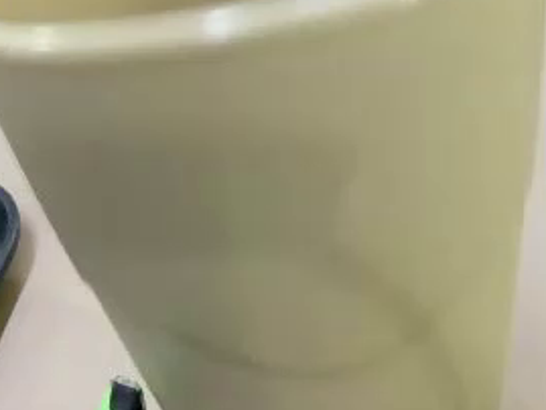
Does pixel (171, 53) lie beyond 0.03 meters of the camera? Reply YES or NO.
YES
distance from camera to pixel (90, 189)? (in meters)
0.084
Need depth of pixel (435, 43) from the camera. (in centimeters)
7.3
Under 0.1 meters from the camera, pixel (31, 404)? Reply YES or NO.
NO
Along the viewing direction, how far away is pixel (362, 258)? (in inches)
3.4
